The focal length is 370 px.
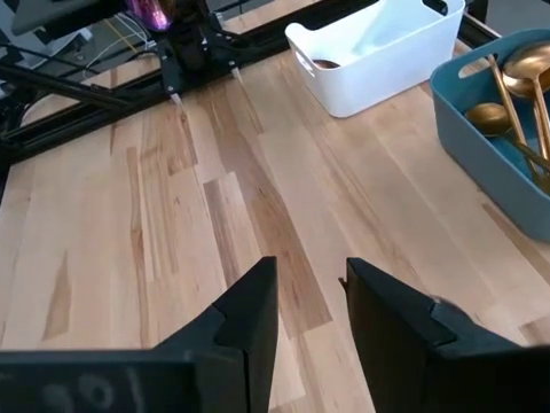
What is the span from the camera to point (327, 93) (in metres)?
0.463

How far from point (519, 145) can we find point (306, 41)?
0.996 feet

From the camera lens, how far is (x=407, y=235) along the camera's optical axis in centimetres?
36.6

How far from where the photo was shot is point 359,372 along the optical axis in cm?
30.5

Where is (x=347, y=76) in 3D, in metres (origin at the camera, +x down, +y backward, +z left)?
(-0.151, -0.431, -0.085)

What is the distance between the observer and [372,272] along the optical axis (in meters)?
0.092

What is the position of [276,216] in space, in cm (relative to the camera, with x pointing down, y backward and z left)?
(1.1, -42.2, -0.2)

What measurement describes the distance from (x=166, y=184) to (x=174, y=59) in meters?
0.264

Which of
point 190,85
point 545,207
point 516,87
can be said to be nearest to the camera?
point 545,207

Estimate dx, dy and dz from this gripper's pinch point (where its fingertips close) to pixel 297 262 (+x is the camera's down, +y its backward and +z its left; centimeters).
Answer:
(3.8, -27.2, -1.1)

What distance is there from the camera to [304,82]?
55.5 cm

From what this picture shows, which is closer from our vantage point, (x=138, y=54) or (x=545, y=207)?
(x=545, y=207)

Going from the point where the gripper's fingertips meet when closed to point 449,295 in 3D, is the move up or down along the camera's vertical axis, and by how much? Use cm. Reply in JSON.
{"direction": "down", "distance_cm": 6.0}

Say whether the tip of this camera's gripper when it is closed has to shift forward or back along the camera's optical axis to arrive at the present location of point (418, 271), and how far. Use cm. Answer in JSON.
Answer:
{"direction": "forward", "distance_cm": 23.3}

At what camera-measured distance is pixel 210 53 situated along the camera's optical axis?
60.2 cm

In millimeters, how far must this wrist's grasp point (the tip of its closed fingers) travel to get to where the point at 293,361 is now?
244

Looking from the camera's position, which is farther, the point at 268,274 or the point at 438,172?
the point at 438,172

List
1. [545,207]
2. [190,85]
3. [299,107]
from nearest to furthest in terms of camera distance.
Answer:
[545,207] → [299,107] → [190,85]

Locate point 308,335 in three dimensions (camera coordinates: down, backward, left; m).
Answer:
(0.116, -0.334, -0.031)

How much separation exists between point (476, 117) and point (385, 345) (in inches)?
15.91

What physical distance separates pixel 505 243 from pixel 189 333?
1.160 feet

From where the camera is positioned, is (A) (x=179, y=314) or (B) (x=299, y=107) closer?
(A) (x=179, y=314)

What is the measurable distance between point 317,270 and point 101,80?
59.9cm

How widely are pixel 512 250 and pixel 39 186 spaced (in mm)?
630

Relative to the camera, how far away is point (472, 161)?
35.0cm

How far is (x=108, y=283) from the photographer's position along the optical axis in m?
0.427

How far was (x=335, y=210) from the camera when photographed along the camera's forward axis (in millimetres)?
406
